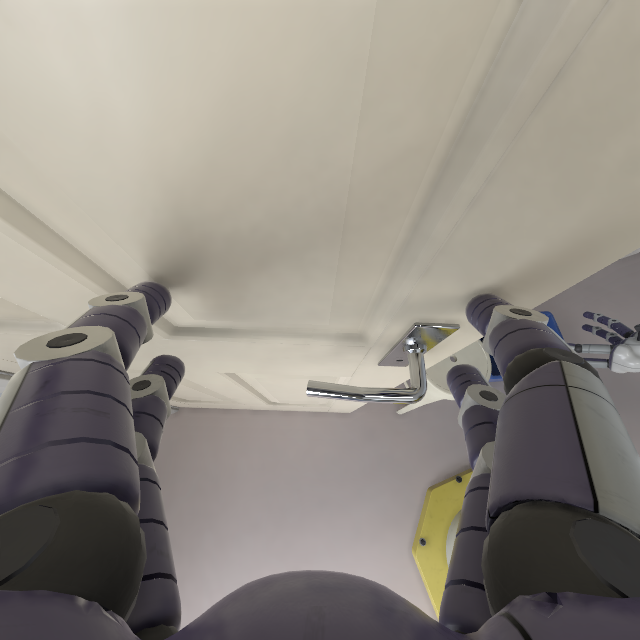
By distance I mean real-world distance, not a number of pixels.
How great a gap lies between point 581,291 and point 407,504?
1.532 metres

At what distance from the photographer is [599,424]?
6.8 cm

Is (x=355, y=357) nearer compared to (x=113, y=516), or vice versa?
(x=113, y=516)

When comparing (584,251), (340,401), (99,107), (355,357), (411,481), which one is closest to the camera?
(99,107)

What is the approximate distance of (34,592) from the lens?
0.036m

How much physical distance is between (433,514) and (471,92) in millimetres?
1335

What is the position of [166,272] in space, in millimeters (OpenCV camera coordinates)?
(-107, -33, 184)

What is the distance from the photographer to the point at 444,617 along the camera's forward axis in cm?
8.4

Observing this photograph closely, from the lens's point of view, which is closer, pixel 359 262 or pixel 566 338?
pixel 359 262

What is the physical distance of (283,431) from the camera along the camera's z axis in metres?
1.194

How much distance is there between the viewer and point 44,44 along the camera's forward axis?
0.076 metres

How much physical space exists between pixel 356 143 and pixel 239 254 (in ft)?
0.307

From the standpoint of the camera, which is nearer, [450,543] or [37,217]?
[37,217]

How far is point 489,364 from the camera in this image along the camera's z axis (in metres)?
0.877

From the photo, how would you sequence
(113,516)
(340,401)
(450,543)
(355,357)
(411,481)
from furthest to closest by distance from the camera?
(411,481)
(450,543)
(340,401)
(355,357)
(113,516)

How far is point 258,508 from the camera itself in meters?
1.078

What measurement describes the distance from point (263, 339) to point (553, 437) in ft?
0.891

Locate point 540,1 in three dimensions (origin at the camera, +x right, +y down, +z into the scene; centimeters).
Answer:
(5.7, -8.3, 6.9)

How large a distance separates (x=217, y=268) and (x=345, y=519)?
1236 mm

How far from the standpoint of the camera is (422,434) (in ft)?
3.949

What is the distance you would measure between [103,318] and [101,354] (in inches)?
1.33

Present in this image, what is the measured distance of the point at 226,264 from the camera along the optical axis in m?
0.174

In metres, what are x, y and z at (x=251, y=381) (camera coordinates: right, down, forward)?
(-0.154, 0.138, 0.598)
